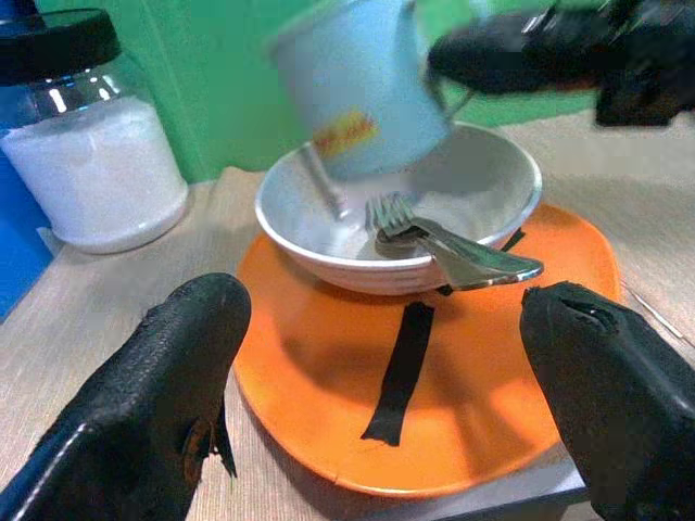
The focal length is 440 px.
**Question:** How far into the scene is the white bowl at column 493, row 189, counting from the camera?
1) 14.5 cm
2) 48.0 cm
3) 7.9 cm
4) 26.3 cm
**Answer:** 4) 26.3 cm

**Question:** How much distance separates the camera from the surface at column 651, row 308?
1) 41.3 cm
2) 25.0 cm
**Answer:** 2) 25.0 cm

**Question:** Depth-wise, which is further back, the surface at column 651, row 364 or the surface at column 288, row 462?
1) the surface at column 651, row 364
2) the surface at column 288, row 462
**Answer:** 2) the surface at column 288, row 462

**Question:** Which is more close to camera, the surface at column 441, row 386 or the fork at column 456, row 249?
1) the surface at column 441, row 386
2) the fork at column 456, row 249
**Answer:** 2) the fork at column 456, row 249

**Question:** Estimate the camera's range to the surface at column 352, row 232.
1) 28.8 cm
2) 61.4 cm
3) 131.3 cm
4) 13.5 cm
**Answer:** 1) 28.8 cm

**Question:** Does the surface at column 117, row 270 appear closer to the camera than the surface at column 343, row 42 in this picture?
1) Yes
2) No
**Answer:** 2) No

